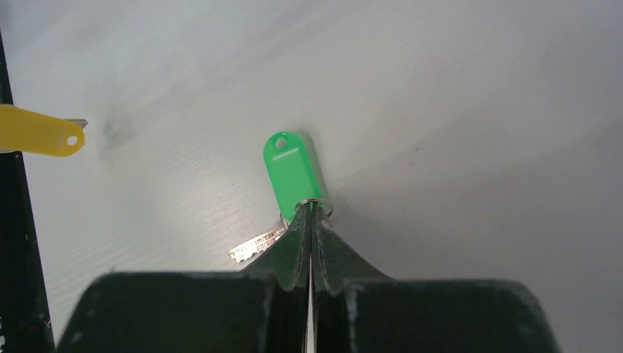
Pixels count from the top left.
The green key near (292, 176): less than 70mm from camera? (yes/no)
no

Is the yellow key near (37, 131) further away from the camera than pixel (26, 26)? (yes/no)
no

In this picture, how far from the camera is pixel (499, 62)? Roughly is fine.
Somewhere near 151mm.

Pixel (20, 19) is how far from the camera? Roughly is fine.
Looks like 254mm.

Estimate the camera's range to pixel (23, 52). Roughly is fine.
The depth is 245mm.

